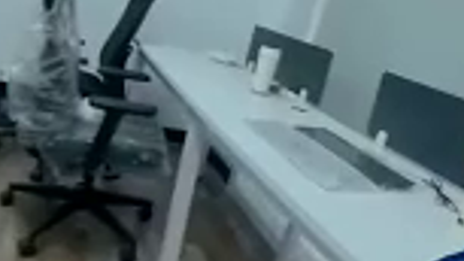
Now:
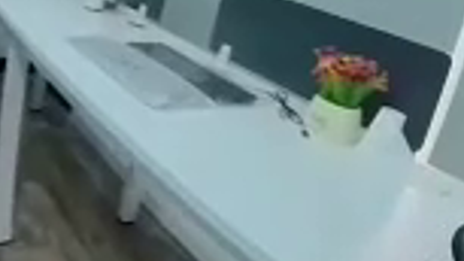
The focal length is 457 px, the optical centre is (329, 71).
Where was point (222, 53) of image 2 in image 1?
[379, 139]
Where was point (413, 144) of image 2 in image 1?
out of view
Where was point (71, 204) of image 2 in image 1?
out of view
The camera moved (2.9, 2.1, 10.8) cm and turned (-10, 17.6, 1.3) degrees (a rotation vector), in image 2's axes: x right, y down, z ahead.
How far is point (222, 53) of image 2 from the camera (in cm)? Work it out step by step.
Match in image 1: (379, 139)
Lens distortion: small
Corrected for the turn = (379, 139) rotated by (10, -17.6, -1.3) degrees = (238, 59)
Disparity in x = 238 - 222 = 16 px
Pixels from centre = 238 - 329 = -91 px
Depth = (focal length * move right - pixels from centre * move ahead) / disparity = (457 * 2.9 - (-91) * 10.8) / 16 = (1325.3 - (-982.8)) / 16 = 2308.1 / 16 = 144.3 cm
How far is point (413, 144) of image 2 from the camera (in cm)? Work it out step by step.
Match in image 1: out of view, so can't triangulate
Depth ~ 101.5 cm
